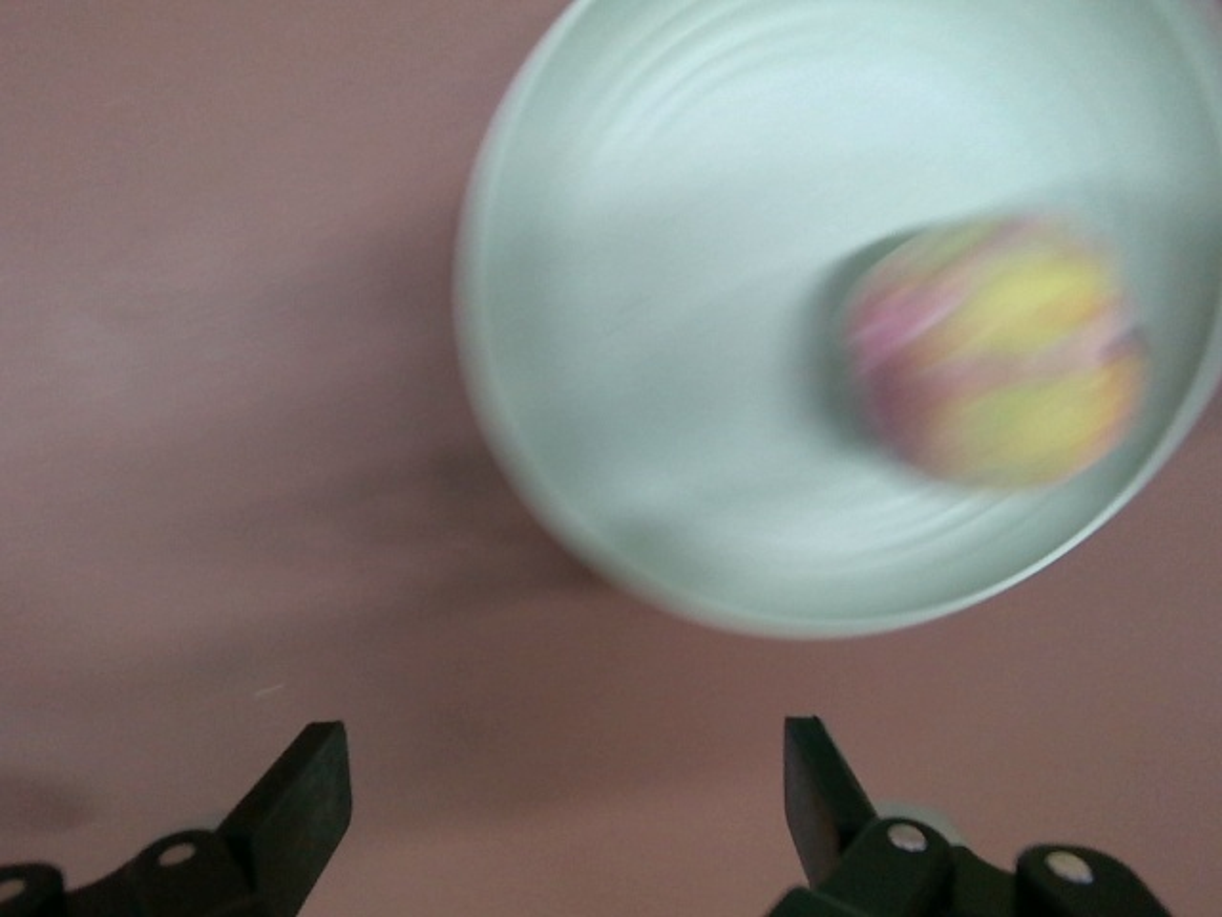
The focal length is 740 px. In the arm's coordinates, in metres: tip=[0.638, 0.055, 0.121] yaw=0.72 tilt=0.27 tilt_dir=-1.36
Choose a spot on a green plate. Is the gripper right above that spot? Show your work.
Green plate: pixel (697, 163)
Spot straight below the gripper: (622, 523)
Offset right in the picture ≈ 0.023 m
Offset up in the picture ≈ 0.121 m
Picture right, in the arm's axes = (cos(yaw), sin(yaw)) = (cos(0.72), sin(0.72)) = (0.752, 0.659)
Picture up, in the arm's axes = (-sin(yaw), cos(yaw)) = (-0.659, 0.752)
Move = offset right · picture right + offset up · picture up = 0.023 · (0.752, 0.659) + 0.121 · (-0.659, 0.752) = (-0.062, 0.106) m
Target = tip + move = (0.638, 0.055) + (-0.062, 0.106) = (0.576, 0.161) m
Distance to move = √((-0.062)² + 0.106²) = 0.123 m
Lined up (within 0.02 m)? 0.123 ≥ 0.02, so no
